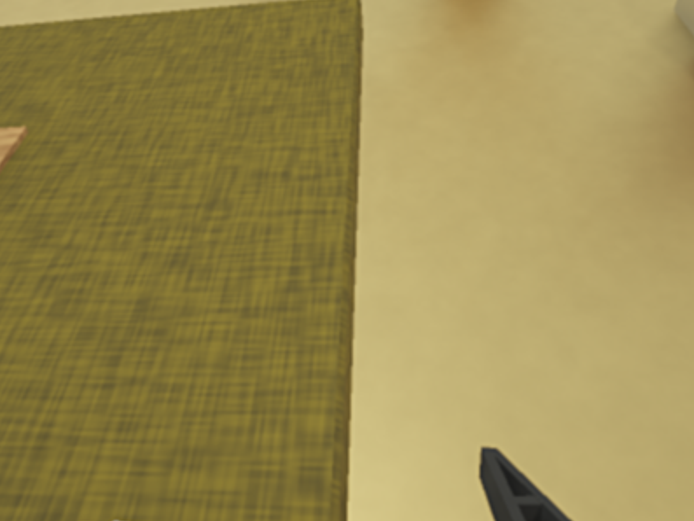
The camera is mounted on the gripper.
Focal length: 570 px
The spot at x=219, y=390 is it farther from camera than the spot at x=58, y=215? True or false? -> false
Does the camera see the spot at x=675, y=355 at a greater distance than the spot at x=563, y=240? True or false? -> false
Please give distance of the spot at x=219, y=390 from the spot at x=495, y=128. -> 1.194 m
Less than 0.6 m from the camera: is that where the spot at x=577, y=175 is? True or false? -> false
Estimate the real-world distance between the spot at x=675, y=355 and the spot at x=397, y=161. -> 0.616 m
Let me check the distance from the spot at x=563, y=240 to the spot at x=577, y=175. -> 0.182 m
